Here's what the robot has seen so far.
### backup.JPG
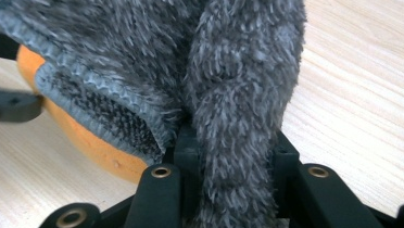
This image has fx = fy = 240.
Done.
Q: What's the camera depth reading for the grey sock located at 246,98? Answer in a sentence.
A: The grey sock located at 246,98 appears at a camera distance of 3 inches.
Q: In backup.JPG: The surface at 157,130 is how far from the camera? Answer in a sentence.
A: The camera is separated from the surface at 157,130 by 4 inches.
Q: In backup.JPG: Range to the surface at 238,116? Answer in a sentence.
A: The surface at 238,116 appears at a camera distance of 3 inches.
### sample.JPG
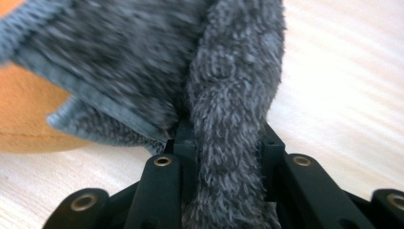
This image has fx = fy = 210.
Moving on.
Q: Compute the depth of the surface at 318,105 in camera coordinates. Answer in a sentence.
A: The range from the camera to the surface at 318,105 is 5 inches.
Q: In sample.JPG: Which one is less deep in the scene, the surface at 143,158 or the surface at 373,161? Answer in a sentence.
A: The surface at 143,158 and the surface at 373,161 differ in depth, and the closer of them is the surface at 143,158.
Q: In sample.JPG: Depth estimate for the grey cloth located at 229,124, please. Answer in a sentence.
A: By my estimate, the grey cloth located at 229,124 is 3 inches from the camera.
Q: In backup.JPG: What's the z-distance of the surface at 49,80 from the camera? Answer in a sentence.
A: Along the camera's viewing axis, the surface at 49,80 is 3 inches out.
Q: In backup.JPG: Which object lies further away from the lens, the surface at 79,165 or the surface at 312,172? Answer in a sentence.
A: Between the surface at 79,165 and the surface at 312,172, the one lying at greater depth is the surface at 79,165.
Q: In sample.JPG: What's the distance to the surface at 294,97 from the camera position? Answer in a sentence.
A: Relative to the camera, the surface at 294,97 sits at a depth of 5 inches.
